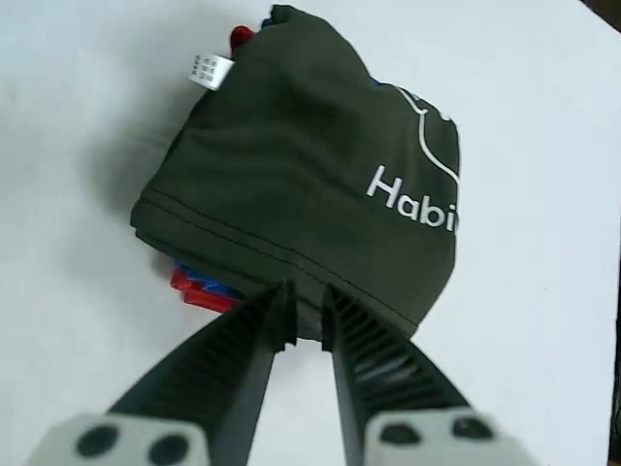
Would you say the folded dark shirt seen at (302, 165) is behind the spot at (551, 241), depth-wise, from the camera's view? No.
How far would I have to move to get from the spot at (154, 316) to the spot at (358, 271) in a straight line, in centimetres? Around 11.3 centimetres.
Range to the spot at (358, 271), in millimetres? Around 216 millimetres.
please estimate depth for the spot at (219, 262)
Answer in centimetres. Around 19.4 centimetres.
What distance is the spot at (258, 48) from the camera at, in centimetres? Around 19.1 centimetres.
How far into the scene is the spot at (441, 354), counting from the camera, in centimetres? Around 31.8 centimetres.
